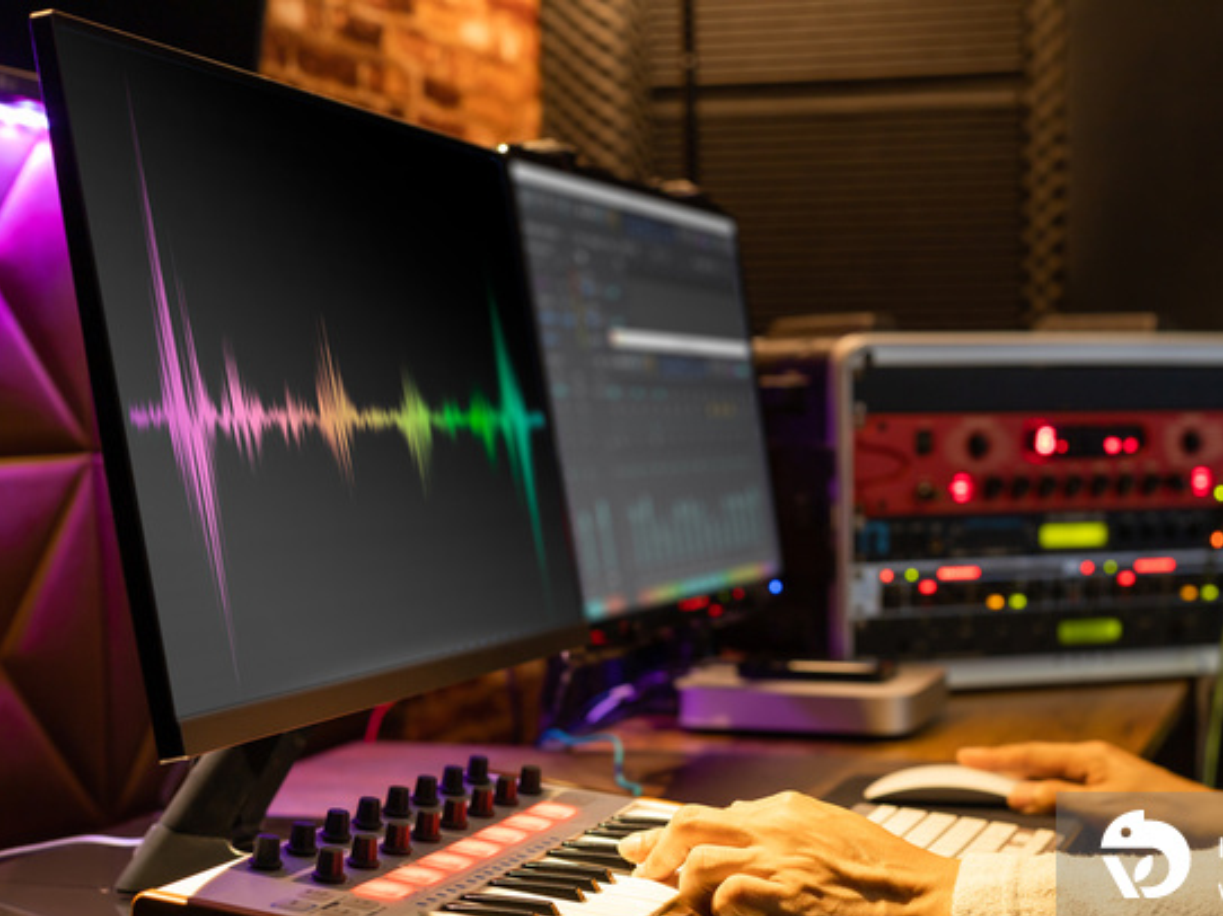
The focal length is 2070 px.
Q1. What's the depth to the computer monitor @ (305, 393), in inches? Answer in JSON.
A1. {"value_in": 45.9}

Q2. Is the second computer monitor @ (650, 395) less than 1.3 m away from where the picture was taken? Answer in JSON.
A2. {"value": false}

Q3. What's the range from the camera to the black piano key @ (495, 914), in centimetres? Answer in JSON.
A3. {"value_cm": 104.8}

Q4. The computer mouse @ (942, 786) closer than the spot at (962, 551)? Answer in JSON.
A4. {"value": true}

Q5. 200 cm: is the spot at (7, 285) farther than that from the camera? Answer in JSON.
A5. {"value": false}

